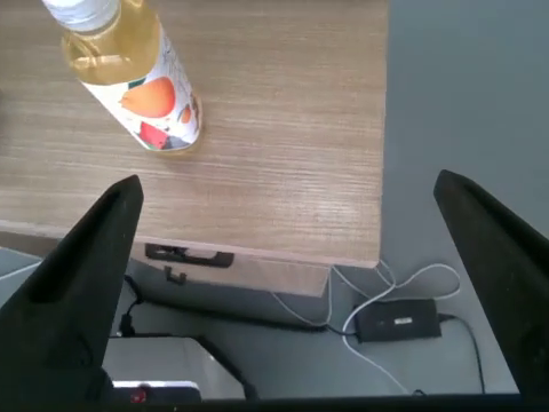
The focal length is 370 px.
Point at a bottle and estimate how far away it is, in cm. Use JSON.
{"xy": [117, 46], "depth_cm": 23.3}
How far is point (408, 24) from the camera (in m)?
1.252
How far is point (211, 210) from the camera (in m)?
0.351
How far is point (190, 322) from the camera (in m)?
1.025
